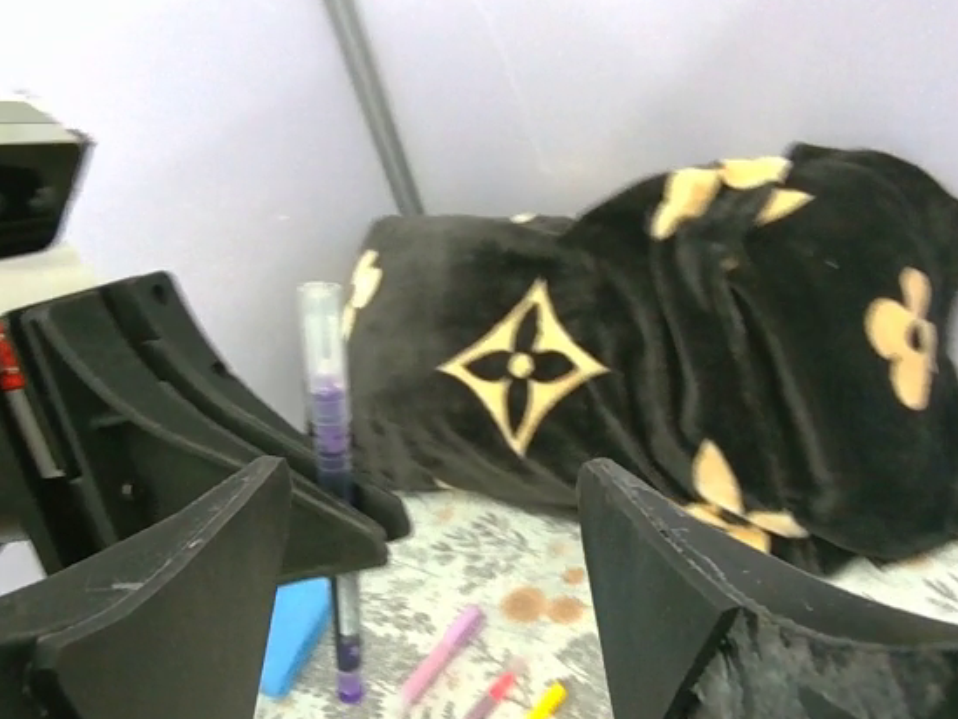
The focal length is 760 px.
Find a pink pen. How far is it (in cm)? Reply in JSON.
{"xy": [468, 623], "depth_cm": 67.8}
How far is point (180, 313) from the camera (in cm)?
25.3
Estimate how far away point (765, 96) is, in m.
0.693
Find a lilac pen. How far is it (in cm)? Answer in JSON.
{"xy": [323, 358], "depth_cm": 20.9}
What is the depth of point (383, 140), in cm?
100.7
